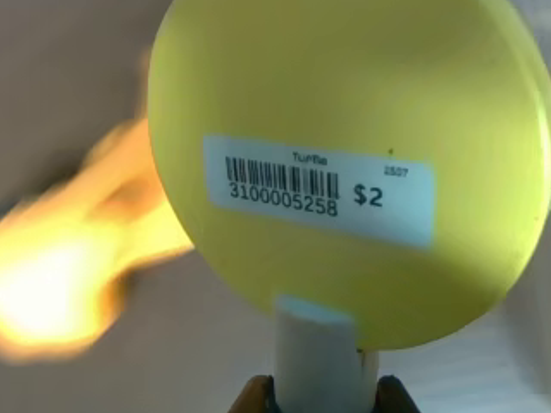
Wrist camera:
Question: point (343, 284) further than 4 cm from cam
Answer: Yes.

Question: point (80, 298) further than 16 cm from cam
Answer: Yes.

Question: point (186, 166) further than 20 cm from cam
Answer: No.

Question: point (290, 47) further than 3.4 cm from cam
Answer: Yes.

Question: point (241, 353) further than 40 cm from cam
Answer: No.

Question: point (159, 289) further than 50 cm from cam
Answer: No.

